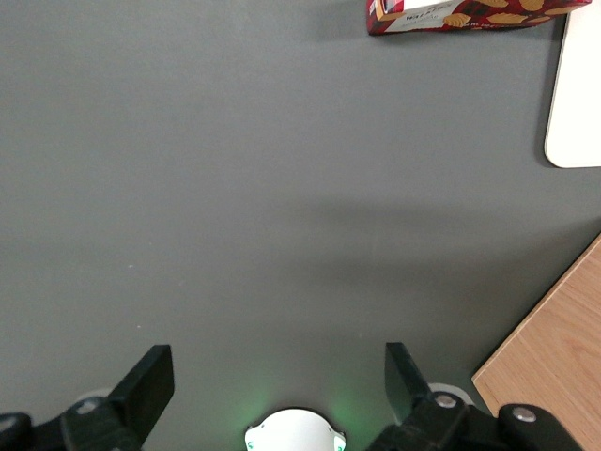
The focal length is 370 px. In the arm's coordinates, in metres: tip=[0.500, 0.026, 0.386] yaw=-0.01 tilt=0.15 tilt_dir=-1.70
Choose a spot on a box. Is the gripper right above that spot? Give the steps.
Box: at (466, 16)
Spot straight below the gripper: (297, 185)
Offset right in the image ~ 0.201 m
Offset up in the image ~ 0.206 m
Image right, in the arm's axes = (cos(yaw), sin(yaw)) = (cos(-0.01), sin(-0.01)) = (1.000, -0.010)
Image up, in the arm's axes = (-sin(yaw), cos(yaw)) = (0.010, 1.000)
Move = offset right * image right + offset up * image up = 0.201 * (1.000, -0.010) + 0.206 * (0.010, 1.000) = (0.203, 0.204) m
Goal = tip + move = (0.500, 0.026) + (0.203, 0.204) = (0.703, 0.230) m
Distance to move = sqrt(0.203**2 + 0.204**2) = 0.288 m
Lined up (within 0.02 m)? 0.288 >= 0.02, so no
